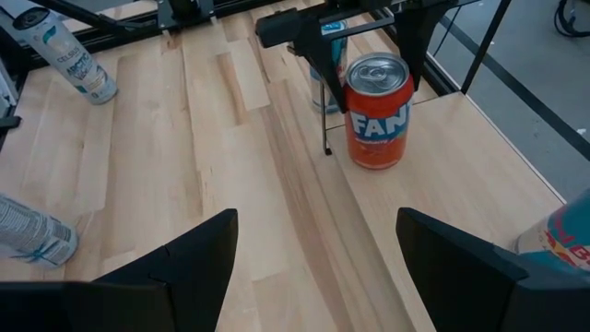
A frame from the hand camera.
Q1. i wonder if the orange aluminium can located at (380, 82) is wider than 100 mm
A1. Nope

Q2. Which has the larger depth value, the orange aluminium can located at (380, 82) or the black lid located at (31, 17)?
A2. black lid

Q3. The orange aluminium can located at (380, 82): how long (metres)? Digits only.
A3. 0.120

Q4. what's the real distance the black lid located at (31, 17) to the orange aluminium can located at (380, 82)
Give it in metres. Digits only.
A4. 0.510

